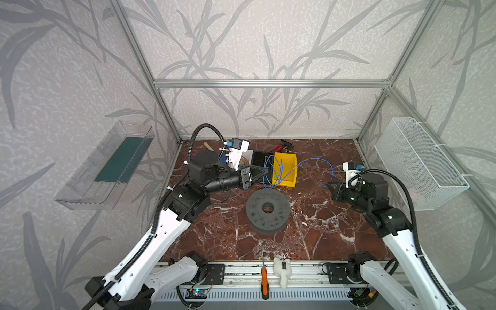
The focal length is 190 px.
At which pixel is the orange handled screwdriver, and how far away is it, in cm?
(265, 287), 69.8 cm
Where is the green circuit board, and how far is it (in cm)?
(193, 293), 72.1 cm
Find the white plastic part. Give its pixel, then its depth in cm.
(282, 268), 73.6 cm
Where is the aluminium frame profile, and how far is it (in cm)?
(158, 84), 95.7 cm
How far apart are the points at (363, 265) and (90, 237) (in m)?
0.920
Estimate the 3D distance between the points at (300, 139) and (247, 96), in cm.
43.6
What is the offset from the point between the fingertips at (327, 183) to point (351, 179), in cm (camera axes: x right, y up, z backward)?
4.1, 3.0, 11.6
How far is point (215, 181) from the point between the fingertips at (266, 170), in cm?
16.4
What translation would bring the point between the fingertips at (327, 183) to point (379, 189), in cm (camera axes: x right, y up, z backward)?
6.6, 1.6, 22.2
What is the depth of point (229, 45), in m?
0.852
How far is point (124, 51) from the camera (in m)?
0.795
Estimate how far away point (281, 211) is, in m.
0.853
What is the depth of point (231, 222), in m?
0.894
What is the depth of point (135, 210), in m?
0.860
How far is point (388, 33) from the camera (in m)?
0.816
